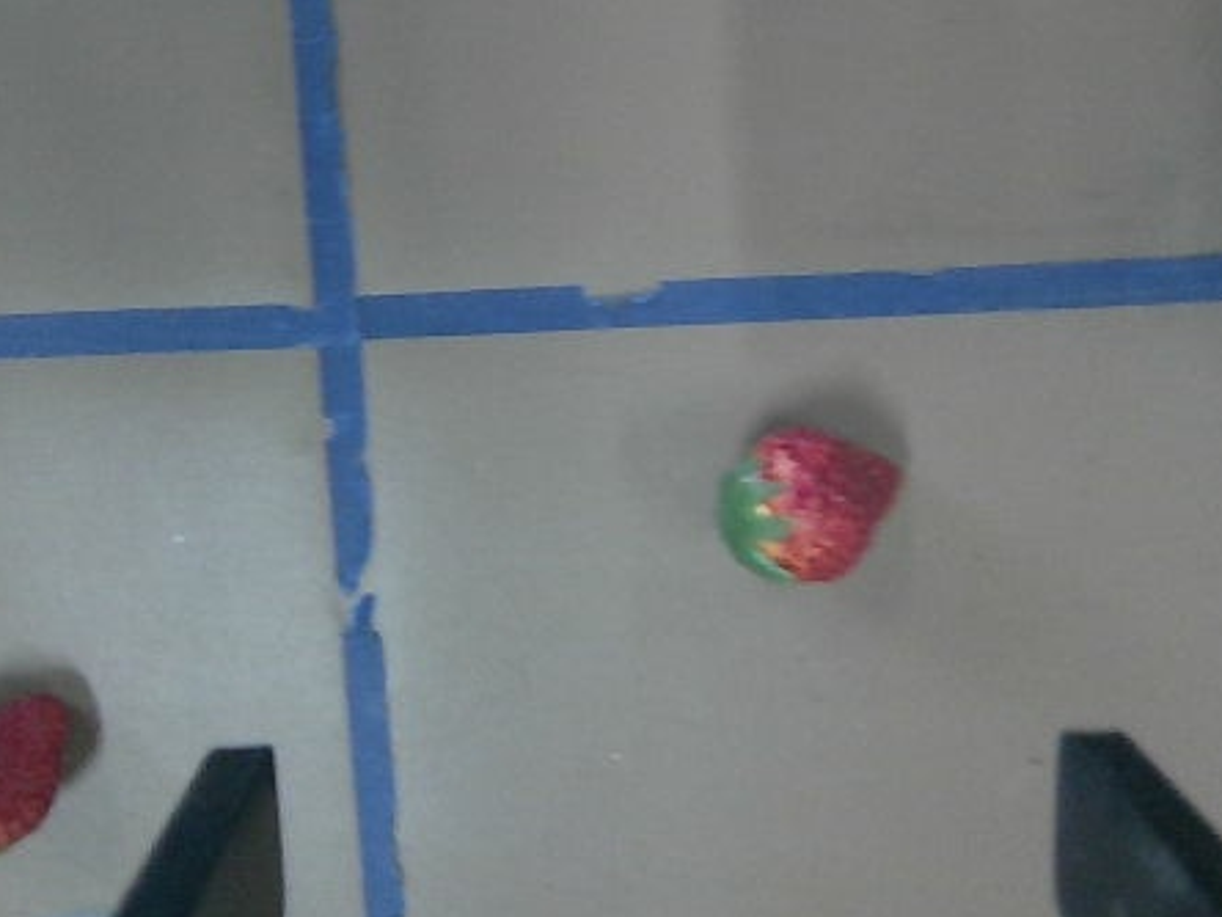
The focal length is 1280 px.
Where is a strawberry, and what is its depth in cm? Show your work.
Pixel: (799, 510)
Edges: (737, 469), (870, 541)
Size in pixels = sqrt((870 - 737)**2 + (541 - 469)**2) = 151 px
True size ~ 3.0 cm
Distance from the camera = focal length * true size / size in pixels = 1280 * 3.0 / 151 = 25.4 cm
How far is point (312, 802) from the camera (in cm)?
30.1
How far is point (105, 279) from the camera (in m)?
0.28
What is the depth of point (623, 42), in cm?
26.3
